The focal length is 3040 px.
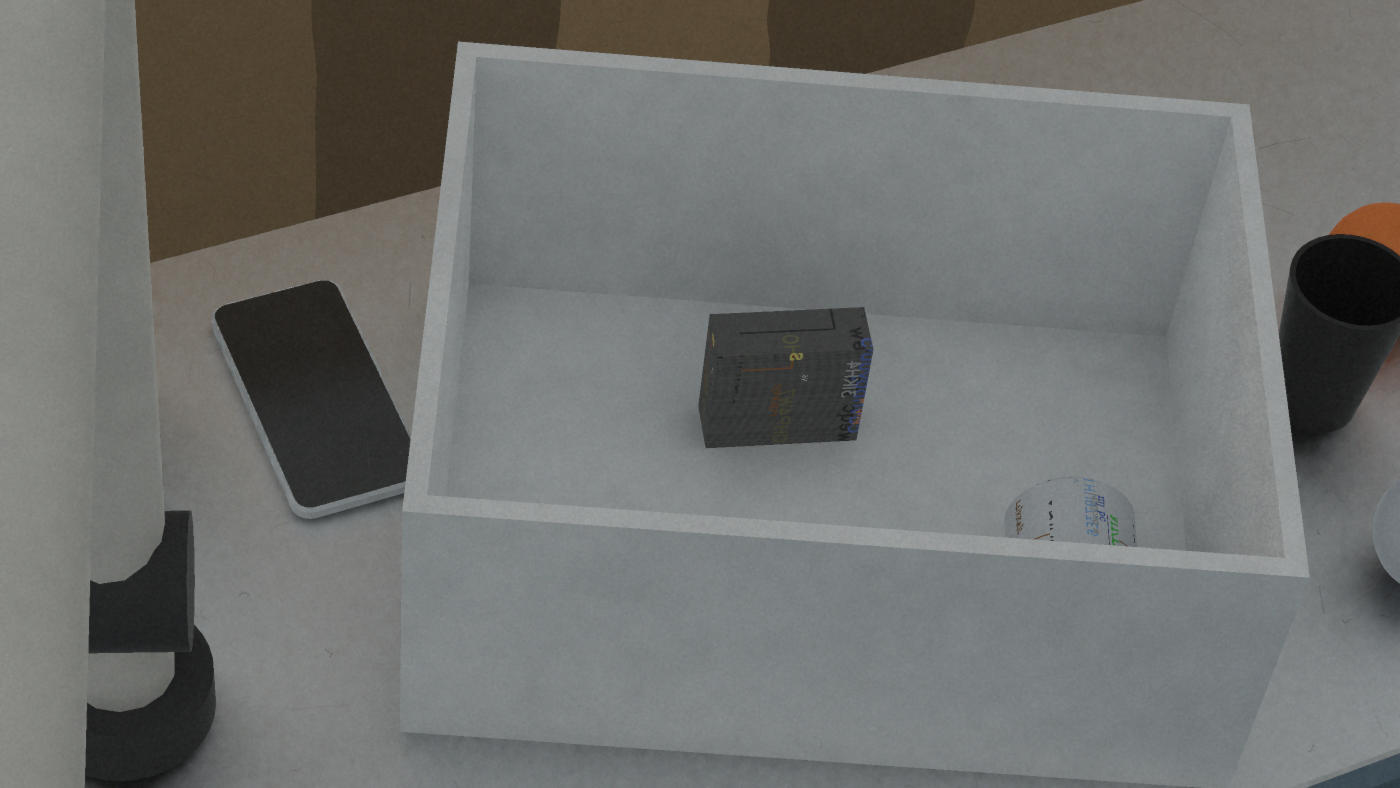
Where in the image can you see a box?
[784, 377]

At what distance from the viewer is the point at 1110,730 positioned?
1.433 metres

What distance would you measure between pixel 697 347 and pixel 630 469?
93 mm

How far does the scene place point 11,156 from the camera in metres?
0.923

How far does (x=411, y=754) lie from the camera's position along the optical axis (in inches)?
56.81

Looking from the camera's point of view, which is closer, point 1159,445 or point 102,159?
point 102,159

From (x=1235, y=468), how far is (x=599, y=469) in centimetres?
32.6

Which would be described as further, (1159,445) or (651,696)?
(1159,445)

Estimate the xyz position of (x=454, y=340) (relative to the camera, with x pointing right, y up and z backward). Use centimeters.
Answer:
(-12.1, 2.6, -150.2)

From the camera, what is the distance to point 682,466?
1.567 metres

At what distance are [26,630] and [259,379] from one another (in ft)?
2.469

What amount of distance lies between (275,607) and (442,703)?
11.4 cm

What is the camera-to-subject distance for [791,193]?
5.179 ft

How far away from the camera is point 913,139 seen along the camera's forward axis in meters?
1.546

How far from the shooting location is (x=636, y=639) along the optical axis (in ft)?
4.556

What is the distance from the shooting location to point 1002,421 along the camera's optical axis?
1.605 meters

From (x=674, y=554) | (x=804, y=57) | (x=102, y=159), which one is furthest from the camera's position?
(x=804, y=57)

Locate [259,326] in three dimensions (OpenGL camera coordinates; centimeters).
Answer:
(-23.2, 3.6, -159.9)
